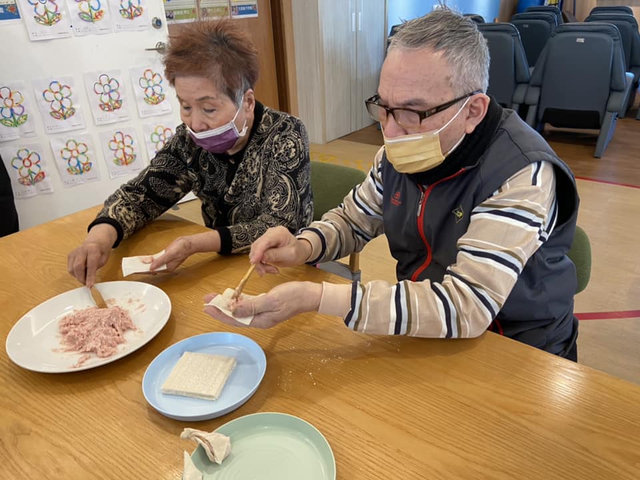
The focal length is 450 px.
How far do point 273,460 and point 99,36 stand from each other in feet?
9.19

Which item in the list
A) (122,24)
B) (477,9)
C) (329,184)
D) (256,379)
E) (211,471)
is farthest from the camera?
(477,9)

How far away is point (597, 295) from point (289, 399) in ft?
6.96

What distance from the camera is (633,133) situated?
4848 millimetres

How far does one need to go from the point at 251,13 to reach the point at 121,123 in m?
1.65

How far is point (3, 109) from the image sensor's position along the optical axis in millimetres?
2439

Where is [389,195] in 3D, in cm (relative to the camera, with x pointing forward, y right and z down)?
(118, 18, -12)

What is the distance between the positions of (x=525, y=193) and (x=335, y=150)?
3.87 metres

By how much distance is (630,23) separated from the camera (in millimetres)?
5211

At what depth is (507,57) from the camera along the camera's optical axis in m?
4.28

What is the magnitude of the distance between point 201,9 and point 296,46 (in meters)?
1.11

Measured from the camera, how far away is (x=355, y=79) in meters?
4.98

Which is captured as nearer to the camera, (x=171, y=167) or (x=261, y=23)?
(x=171, y=167)

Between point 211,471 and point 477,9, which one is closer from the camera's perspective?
point 211,471

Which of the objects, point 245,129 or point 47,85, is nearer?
point 245,129

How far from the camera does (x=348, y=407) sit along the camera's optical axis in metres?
0.76

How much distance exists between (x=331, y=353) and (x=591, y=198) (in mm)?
3172

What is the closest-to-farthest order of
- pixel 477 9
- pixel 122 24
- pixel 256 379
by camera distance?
pixel 256 379
pixel 122 24
pixel 477 9

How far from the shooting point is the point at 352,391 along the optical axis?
0.79m

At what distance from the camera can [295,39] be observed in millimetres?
4344

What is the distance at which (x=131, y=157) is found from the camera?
119 inches

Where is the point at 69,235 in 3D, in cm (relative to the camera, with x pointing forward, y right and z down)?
(142, -79, -2)

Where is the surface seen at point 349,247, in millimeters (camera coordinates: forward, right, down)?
(1284, 84, 20)
